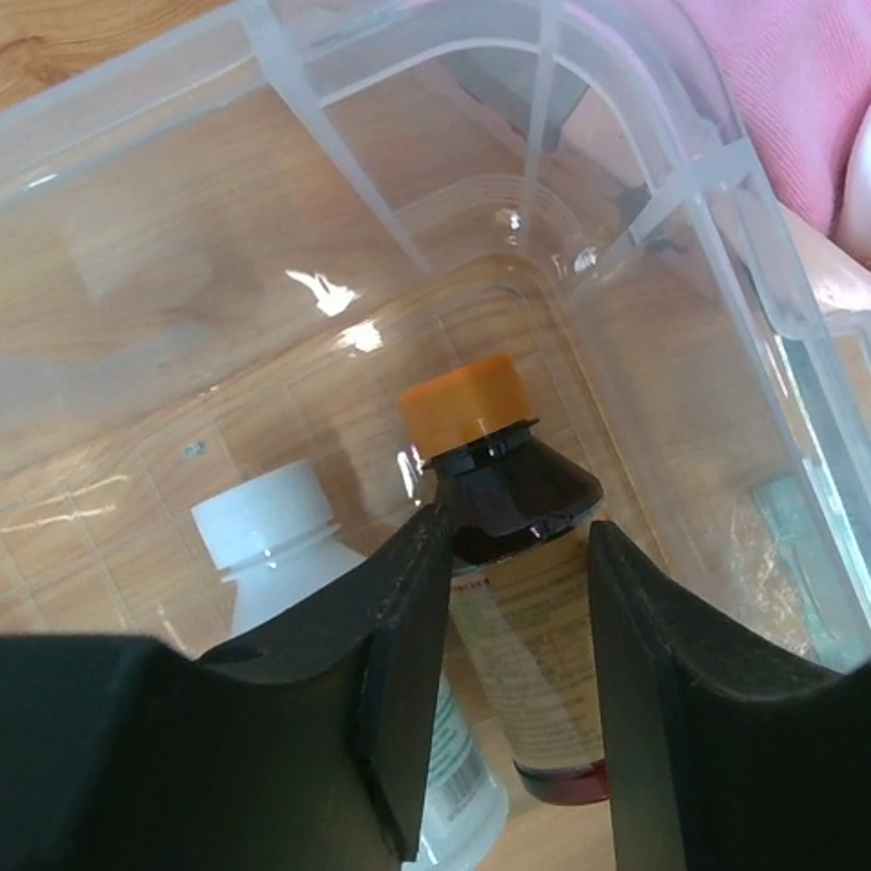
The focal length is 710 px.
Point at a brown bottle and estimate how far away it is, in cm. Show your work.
Pixel: (521, 499)
Edges: (480, 361), (588, 802)
Span in pixels = √((588 − 480)² + (802 − 361)²) = 454 px
Physical span ≈ 9.3 cm
Depth = focal length × physical span ÷ span in pixels = 710 × 9.3 ÷ 454 = 14.5 cm
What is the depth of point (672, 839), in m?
0.067
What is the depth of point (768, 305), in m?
0.074
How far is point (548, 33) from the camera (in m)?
0.071
